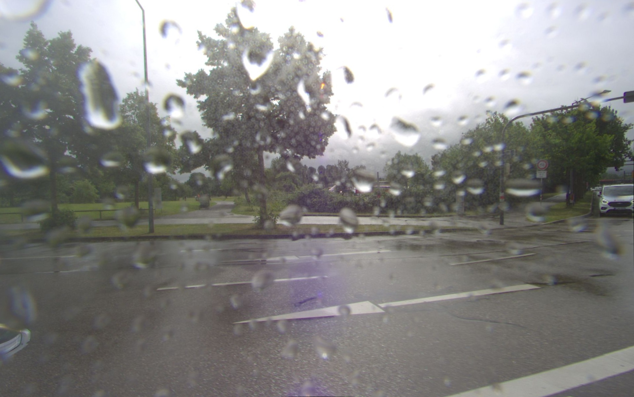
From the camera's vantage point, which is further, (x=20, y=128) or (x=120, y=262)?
(x=20, y=128)

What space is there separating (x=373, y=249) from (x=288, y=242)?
10.4 ft

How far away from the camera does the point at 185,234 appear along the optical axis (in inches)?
532

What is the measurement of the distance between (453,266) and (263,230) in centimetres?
922

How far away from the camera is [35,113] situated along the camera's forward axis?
13487 millimetres

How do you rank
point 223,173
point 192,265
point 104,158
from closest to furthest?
point 192,265
point 104,158
point 223,173

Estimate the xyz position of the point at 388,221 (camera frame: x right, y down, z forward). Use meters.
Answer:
(4.14, 0.94, 18.95)

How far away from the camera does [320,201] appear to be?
27.6 m

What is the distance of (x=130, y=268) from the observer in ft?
23.8

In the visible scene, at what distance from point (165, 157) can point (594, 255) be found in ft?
79.5

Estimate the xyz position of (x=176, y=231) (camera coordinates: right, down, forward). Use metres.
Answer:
(-6.45, 1.19, 14.83)

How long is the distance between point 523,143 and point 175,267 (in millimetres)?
28989

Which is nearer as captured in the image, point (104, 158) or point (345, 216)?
point (104, 158)

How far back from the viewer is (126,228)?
16.6 metres

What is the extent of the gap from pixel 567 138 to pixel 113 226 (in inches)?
1319

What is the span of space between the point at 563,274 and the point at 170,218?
70.6 feet

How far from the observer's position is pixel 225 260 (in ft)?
26.8

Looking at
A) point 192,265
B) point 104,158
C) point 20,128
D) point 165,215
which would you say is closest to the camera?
point 192,265

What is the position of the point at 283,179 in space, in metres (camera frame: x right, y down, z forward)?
(-7.15, -5.05, 68.38)

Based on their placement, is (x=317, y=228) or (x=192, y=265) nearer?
(x=192, y=265)

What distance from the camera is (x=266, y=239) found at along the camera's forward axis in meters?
13.2

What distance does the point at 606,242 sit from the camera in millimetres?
10609

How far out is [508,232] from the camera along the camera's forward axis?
46.6 feet
